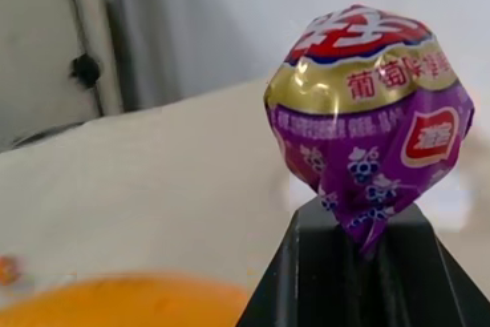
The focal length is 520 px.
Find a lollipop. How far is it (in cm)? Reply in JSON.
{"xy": [368, 116], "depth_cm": 7.0}
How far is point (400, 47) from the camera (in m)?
0.074
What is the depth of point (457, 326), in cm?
6.5
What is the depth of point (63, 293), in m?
0.172
